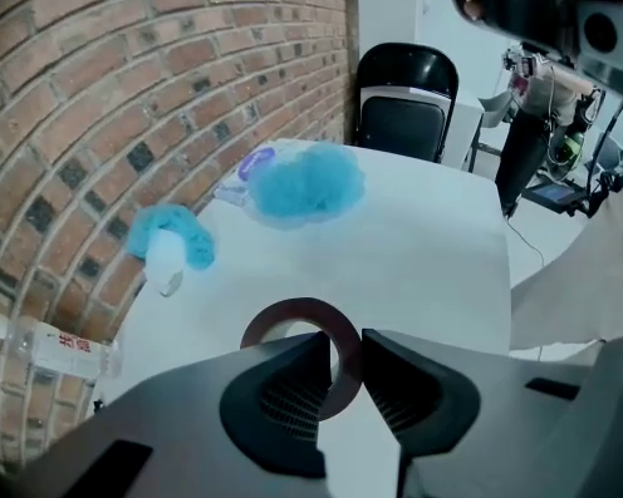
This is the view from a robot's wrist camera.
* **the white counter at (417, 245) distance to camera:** 26.4 centimeters
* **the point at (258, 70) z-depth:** 36.6 centimeters
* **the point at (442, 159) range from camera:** 80.8 centimeters
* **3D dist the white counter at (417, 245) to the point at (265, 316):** 24.6 centimeters
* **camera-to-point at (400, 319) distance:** 21.5 centimeters
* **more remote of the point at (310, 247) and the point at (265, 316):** the point at (310, 247)
